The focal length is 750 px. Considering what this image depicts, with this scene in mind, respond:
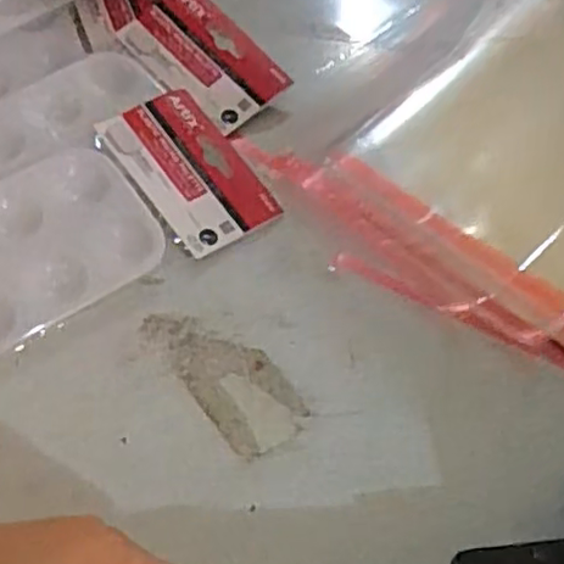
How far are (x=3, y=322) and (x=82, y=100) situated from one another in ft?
0.49

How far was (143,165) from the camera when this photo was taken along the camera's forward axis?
1.431ft

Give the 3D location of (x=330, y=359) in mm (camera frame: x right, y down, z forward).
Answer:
(26, 42, 392)

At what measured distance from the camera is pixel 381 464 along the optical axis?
0.36 m

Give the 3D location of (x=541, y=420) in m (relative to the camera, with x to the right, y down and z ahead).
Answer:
(0.134, 0.072, 0.377)

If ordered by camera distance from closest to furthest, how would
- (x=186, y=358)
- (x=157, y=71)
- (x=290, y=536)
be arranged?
1. (x=290, y=536)
2. (x=186, y=358)
3. (x=157, y=71)

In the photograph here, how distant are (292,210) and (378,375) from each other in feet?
0.38

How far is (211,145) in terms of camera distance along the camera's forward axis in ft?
1.50

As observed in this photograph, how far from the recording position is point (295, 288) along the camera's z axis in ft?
1.38

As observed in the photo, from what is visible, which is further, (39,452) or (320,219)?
(320,219)

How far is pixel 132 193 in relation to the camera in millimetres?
424

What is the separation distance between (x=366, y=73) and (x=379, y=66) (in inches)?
0.52

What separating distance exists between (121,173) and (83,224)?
1.48 inches

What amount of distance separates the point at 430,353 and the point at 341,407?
2.30 inches

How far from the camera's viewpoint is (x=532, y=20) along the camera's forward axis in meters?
0.55

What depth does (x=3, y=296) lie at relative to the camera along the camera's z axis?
15.27 inches

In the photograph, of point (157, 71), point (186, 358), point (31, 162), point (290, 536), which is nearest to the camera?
point (290, 536)

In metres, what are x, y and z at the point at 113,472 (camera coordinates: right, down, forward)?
(-0.079, 0.090, 0.350)

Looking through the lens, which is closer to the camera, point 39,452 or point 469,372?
point 39,452

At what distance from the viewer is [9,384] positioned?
1.212 feet

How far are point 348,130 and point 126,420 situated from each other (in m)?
0.25

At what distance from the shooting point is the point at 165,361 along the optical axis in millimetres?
385

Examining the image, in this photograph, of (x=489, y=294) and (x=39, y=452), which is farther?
(x=489, y=294)
